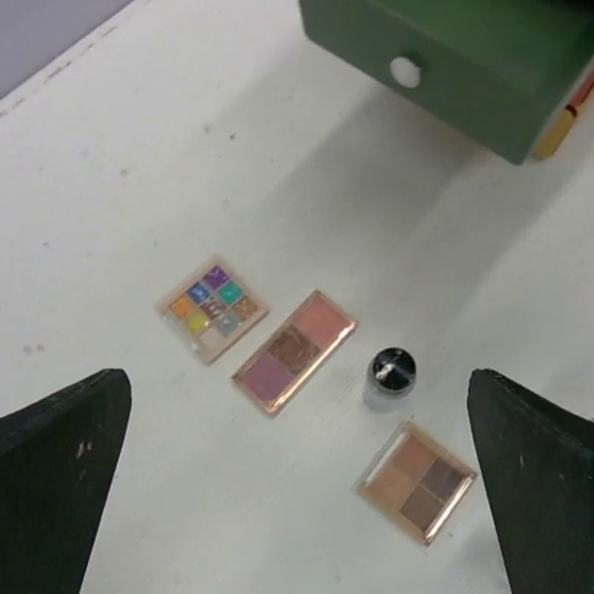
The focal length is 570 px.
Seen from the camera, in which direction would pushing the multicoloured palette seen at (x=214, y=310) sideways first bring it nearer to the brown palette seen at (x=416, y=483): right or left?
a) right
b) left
a
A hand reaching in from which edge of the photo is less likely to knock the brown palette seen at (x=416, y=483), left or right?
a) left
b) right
a
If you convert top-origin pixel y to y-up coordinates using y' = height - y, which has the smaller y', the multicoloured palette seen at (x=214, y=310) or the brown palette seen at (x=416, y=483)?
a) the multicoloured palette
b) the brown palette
b
